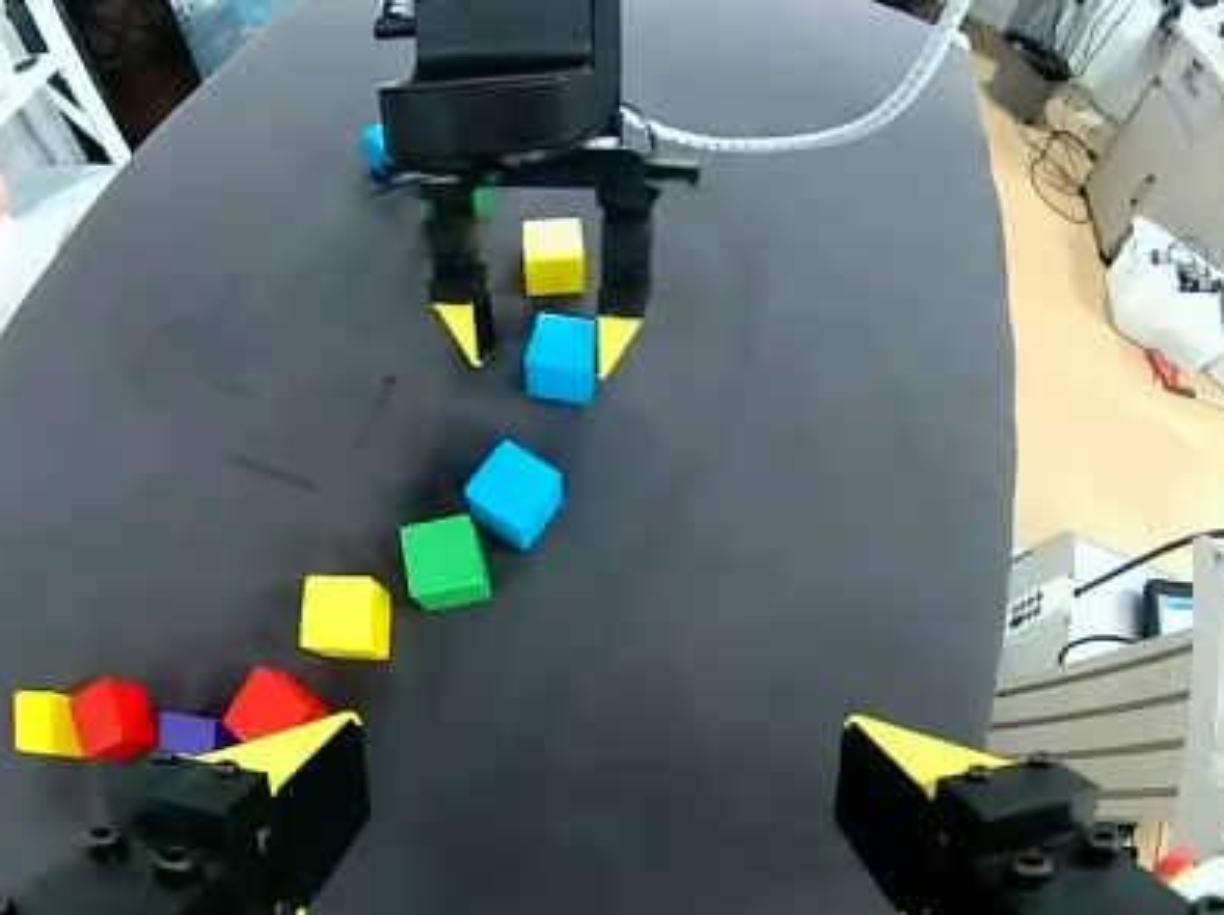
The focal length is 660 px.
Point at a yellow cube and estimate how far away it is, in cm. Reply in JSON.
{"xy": [344, 611], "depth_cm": 24.5}
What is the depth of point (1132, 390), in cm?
126.0
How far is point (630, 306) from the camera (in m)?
0.275
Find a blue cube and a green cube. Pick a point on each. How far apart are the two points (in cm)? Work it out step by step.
Blue cube: at (518, 490), depth ≈ 26.7 cm
Green cube: at (440, 549), depth ≈ 25.7 cm
Difference in the image plane ≈ 3.9 cm
Depth difference = 26.7 − 25.7 = 1.0 cm
Distance = √(difference in the image plane² + depth difference²) = √(3.9² + 1.0²) = 4.0 cm
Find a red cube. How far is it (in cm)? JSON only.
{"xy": [275, 704], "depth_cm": 22.8}
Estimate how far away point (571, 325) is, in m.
0.301
